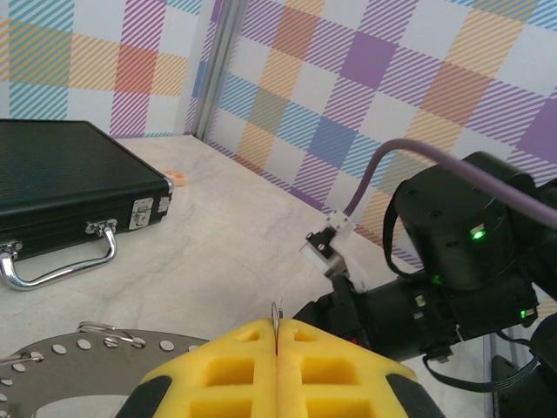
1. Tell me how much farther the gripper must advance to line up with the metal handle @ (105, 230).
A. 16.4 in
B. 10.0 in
B. 10.0 in
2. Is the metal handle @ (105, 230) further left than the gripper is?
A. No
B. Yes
B. Yes
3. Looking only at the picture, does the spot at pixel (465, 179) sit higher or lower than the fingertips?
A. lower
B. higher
B. higher
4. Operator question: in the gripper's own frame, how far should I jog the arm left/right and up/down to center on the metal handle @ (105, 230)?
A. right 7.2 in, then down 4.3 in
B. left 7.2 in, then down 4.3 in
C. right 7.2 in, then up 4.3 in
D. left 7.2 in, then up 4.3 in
B. left 7.2 in, then down 4.3 in
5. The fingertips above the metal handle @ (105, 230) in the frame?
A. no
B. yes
A. no
